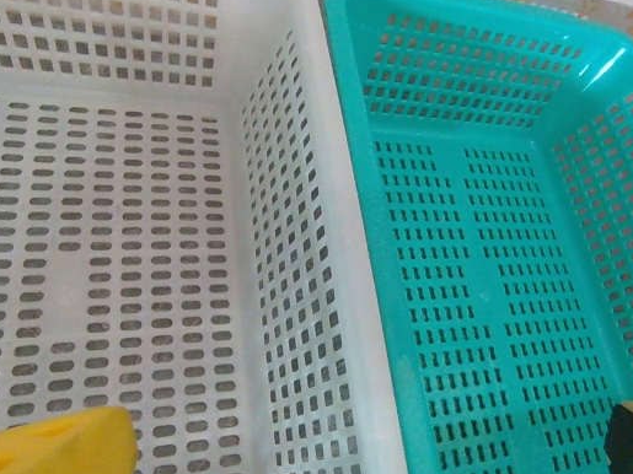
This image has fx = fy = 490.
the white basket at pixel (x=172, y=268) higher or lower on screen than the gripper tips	Higher
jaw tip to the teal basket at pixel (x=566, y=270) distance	0.340 meters
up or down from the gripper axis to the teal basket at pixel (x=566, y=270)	Down
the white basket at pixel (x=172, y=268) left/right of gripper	Left
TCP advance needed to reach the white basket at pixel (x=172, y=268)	0.179 meters
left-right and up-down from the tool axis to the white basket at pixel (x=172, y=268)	Left by 0.115 meters / down by 0.061 meters
